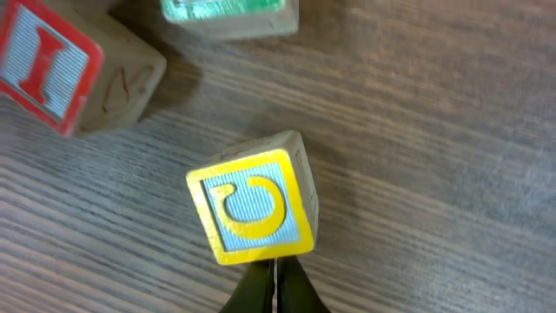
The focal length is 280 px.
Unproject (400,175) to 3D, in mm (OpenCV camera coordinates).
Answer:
(42, 7, 95)

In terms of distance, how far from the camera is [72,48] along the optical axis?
0.240 ft

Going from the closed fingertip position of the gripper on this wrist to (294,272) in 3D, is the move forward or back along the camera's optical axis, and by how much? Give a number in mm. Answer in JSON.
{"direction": "back", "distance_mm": 23}

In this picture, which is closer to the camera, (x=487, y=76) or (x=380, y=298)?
(x=487, y=76)

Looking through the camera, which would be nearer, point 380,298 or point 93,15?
point 93,15

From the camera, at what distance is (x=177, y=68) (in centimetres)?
10.0

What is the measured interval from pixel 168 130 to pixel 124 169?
0.090 ft

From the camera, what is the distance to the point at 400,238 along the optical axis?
100 mm

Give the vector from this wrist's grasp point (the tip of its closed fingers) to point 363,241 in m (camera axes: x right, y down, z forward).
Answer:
(0.033, -0.003, 0.008)

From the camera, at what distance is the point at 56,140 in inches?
4.63

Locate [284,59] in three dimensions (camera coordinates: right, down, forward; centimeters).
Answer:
(0.3, -3.2, 9.3)

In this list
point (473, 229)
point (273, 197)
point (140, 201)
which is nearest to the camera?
point (273, 197)

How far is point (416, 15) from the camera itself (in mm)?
83

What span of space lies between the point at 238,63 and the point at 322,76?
2.9 centimetres

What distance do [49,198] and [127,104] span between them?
7.2 cm

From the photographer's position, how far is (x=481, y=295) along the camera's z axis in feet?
0.33

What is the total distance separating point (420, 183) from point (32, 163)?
159mm

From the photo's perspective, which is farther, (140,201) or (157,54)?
(140,201)

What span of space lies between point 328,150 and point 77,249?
124mm

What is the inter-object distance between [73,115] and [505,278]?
5.80 inches

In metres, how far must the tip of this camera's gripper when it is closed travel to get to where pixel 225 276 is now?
0.04

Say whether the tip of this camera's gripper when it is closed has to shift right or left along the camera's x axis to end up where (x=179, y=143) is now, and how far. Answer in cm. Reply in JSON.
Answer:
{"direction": "left", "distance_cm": 3.6}

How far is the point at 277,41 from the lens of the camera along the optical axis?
92mm

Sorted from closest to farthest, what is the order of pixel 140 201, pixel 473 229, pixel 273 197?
pixel 273 197 → pixel 473 229 → pixel 140 201

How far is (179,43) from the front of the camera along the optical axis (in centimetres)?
9.8

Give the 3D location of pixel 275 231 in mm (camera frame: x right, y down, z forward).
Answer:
(0, 20, 75)

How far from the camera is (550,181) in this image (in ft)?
0.28
